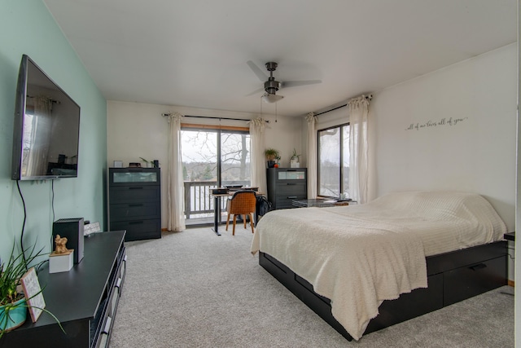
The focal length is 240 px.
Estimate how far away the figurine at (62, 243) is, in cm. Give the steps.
Edges: (58, 234), (58, 254)
Actual size ≈ 13.3 cm
Size in pixels = 254 − 234 = 20 px
Depth = focal length × actual size ÷ size in pixels = 240 × 13.3 ÷ 20 = 159.6 cm
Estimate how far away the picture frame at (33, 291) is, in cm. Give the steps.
Edges: (26, 272), (39, 317)
Actual size ≈ 20.8 cm
Size in pixels = √((39 − 26)² + (317 − 272)²) = 47 px
Depth = focal length × actual size ÷ size in pixels = 240 × 20.8 ÷ 47 = 106.2 cm
